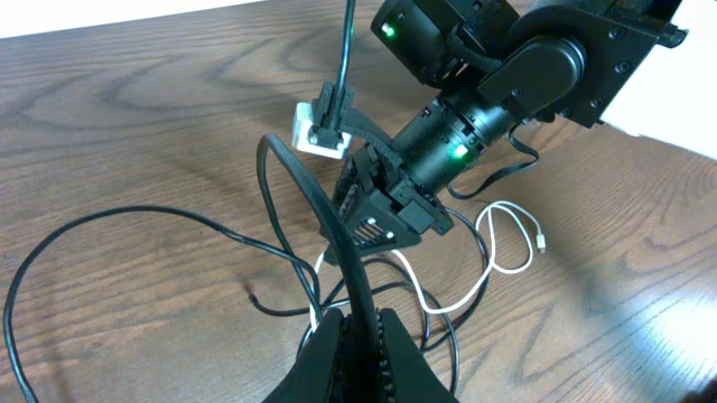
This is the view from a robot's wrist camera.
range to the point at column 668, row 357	48.1 cm
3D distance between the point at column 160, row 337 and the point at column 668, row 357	61.9 cm
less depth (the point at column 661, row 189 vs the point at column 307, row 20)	The point at column 307, row 20
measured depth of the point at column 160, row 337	33.4 cm
